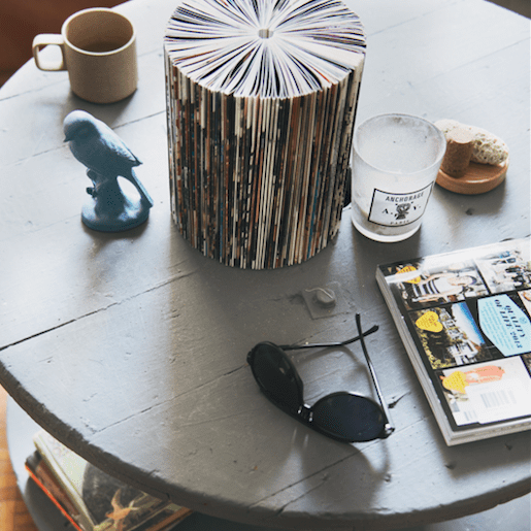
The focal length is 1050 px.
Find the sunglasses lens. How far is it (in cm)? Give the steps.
Pixel: (349, 417)
Edge pixels: (311, 409), (385, 425)
Size in pixels = √((385 − 311)² + (425 − 409)²) = 76 px
Real size ≈ 6.4 cm
Depth = focal length × real size ÷ size in pixels = 1050 × 6.4 ÷ 76 = 88.4 cm
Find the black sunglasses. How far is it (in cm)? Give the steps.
Pixel: (330, 406)
Edge pixels: (247, 356), (393, 430)
Size in pixels = √((393 − 247)² + (430 − 356)²) = 164 px
Real size ≈ 14.0 cm
Depth = focal length × real size ÷ size in pixels = 1050 × 14.0 ÷ 164 = 89.6 cm
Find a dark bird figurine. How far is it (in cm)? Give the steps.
Pixel: (106, 174)
Edge pixels: (80, 110), (128, 229)
Size in pixels = √((128 − 80)² + (229 − 110)²) = 128 px
Real size ≈ 12.2 cm
Depth = focal length × real size ÷ size in pixels = 1050 × 12.2 ÷ 128 = 100.1 cm
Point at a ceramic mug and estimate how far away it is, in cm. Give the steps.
Pixel: (94, 54)
Edge pixels: (62, 29), (136, 86)
Size in pixels = √((136 − 62)² + (86 − 29)²) = 93 px
Real size ≈ 10.0 cm
Depth = focal length × real size ÷ size in pixels = 1050 × 10.0 ÷ 93 = 112.9 cm
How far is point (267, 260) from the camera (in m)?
1.01
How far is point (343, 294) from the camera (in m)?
1.00
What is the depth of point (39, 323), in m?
0.97
